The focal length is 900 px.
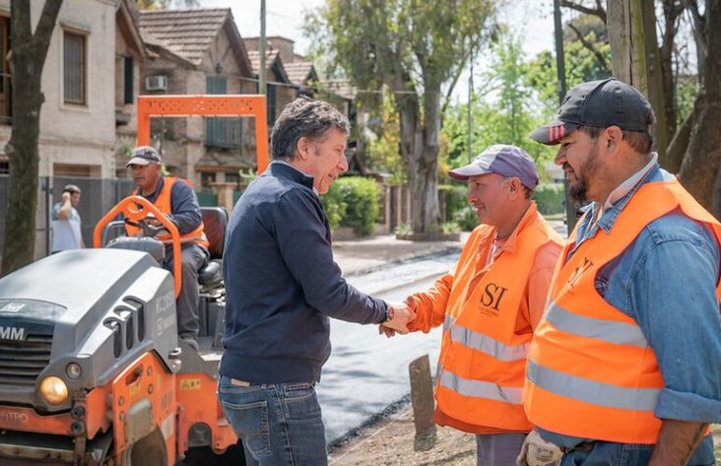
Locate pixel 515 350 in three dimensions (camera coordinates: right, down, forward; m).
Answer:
(0.61, 0.46, 3.56)

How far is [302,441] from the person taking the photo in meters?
3.43

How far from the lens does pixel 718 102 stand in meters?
10.2

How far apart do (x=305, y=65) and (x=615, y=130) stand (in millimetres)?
43003

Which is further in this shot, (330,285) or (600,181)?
(330,285)

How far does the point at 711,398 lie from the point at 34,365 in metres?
3.19

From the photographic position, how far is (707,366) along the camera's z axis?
90.8 inches

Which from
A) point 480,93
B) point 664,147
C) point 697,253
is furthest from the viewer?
point 480,93

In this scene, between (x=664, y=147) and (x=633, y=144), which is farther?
(x=664, y=147)

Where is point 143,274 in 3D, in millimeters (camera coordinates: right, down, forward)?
(-1201, 229, 4997)

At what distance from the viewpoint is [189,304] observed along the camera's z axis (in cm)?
594

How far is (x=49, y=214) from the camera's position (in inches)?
727

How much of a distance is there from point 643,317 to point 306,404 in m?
1.48

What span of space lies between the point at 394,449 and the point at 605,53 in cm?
2756

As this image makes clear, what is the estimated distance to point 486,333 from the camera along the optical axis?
11.9 feet

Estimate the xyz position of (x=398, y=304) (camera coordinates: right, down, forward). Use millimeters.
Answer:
(174, 331, 4149)

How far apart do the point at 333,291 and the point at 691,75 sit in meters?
19.3

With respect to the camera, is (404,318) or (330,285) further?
(404,318)

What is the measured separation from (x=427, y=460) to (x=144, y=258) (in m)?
2.43

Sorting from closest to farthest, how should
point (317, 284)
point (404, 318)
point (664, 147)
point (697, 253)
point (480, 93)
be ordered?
1. point (697, 253)
2. point (317, 284)
3. point (404, 318)
4. point (664, 147)
5. point (480, 93)

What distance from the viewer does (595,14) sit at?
14340mm

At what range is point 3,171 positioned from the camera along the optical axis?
20.9m

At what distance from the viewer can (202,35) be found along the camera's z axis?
3523cm
